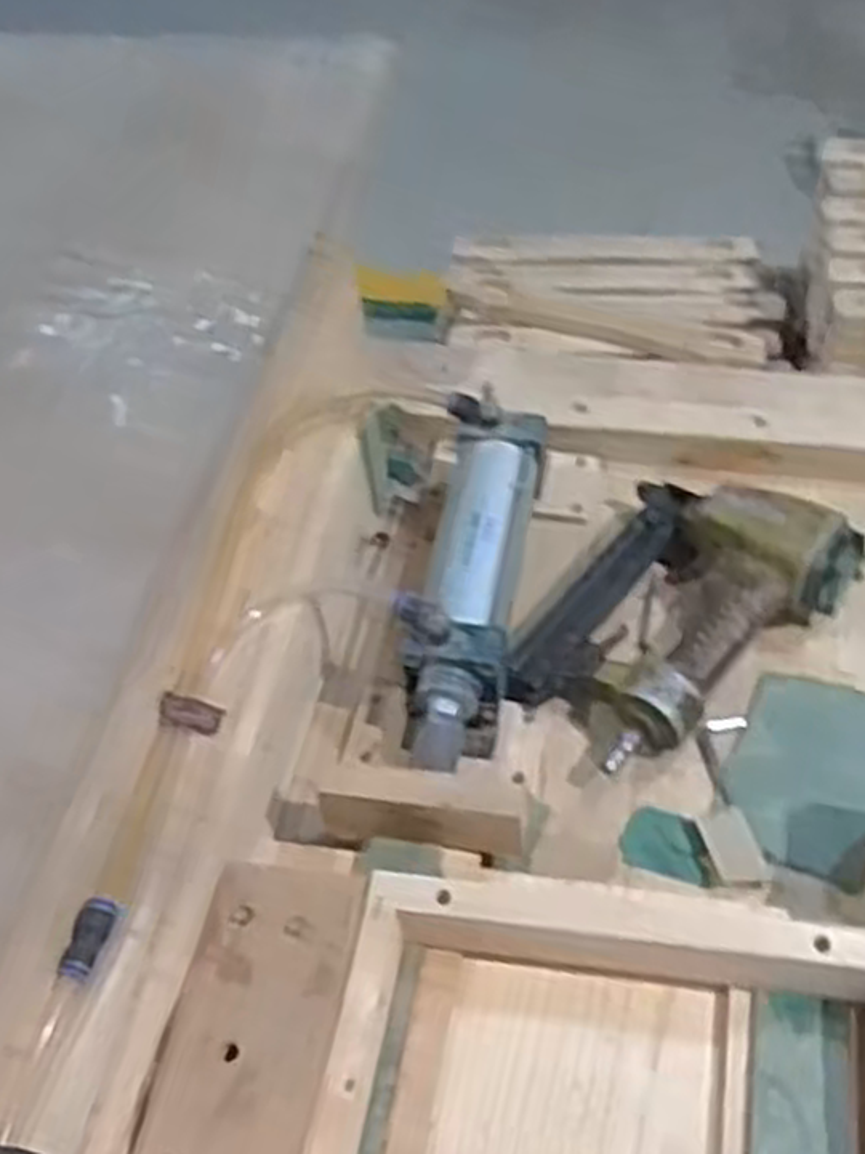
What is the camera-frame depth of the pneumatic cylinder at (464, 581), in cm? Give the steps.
Opposite edges: (493, 400), (426, 769)
Actual size across the line of sight ≈ 24.4 cm
Size in the image = √((493 - 426)² + (769 - 400)²) = 375 px
Focal length ≈ 1220 px
Depth = focal length × actual size / size in the image = 1220 × 24.4 / 375 = 79.4 cm
